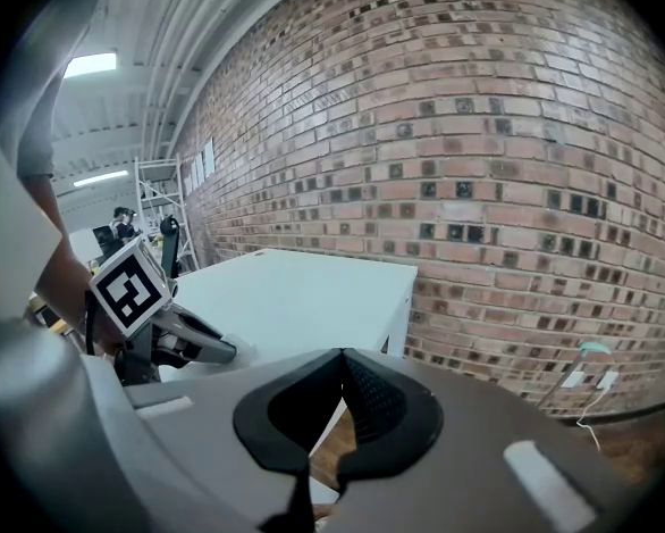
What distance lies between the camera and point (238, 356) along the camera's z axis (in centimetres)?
22.3

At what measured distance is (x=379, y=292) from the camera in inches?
14.77

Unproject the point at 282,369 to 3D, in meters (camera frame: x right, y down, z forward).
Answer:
(-0.026, 0.053, 0.079)

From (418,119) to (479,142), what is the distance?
181 millimetres

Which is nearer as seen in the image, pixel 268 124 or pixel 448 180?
pixel 448 180

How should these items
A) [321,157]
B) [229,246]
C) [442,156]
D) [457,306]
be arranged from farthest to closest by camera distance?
[229,246], [321,157], [457,306], [442,156]

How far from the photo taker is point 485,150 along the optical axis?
0.295 meters

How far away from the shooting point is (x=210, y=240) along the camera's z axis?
5.130 ft

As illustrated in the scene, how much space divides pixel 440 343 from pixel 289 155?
3.194ft

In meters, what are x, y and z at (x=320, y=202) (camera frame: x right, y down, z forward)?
(-0.048, -0.250, 0.650)

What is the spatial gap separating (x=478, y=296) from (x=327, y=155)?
697 millimetres

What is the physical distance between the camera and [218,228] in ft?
4.407

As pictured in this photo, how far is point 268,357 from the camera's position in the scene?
224 millimetres

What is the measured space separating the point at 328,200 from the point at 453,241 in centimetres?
45.2

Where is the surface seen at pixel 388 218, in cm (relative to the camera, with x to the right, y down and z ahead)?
(17.8, -15.2, 51.8)

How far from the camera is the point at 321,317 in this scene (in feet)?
1.013

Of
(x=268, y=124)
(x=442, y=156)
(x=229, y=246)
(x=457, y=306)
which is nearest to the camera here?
(x=442, y=156)

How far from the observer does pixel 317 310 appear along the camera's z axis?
332 millimetres

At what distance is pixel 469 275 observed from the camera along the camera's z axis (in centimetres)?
42.0

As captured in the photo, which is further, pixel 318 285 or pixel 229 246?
pixel 229 246

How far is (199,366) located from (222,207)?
1.314m

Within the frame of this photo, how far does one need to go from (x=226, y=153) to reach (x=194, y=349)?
4.289ft

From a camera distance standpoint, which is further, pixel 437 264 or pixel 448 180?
pixel 437 264
